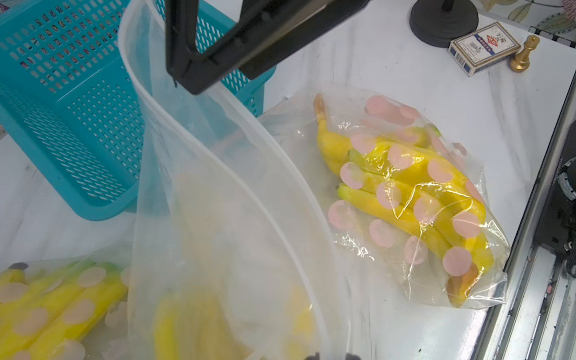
What is the depth value of the surface at (484, 152) in mm? Answer in JSON.
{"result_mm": 386}
Give the depth of the surface at (342, 73) relative to the camera. Answer in mm. Answer in JSON.
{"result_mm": 488}
Distance from the surface at (565, 84) to the surface at (521, 19) in mm? Answer in JSON.
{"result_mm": 190}
Does the surface at (415, 141) sit beyond the 800 mm mark from the camera? Answer in JSON.
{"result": false}
depth check: the surface at (565, 84) beyond the surface at (431, 322)? Answer in JSON.
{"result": true}
Give me the depth of the surface at (32, 173). Answer in mm. Answer in JSON.
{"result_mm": 490}
